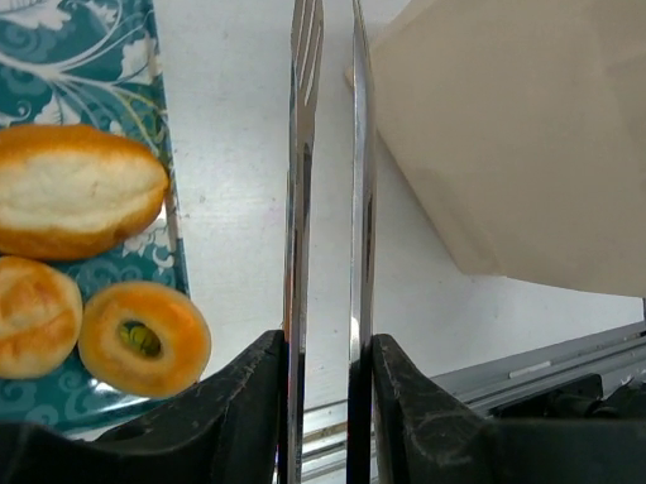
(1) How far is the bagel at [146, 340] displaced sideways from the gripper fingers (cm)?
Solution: 14.4cm left to line up with the bagel at [146, 340].
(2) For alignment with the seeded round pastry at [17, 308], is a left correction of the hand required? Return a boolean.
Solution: true
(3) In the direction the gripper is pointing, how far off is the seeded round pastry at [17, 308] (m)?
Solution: About 0.103m, forward only.
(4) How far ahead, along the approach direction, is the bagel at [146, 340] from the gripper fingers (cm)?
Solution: Roughly 12.0cm.
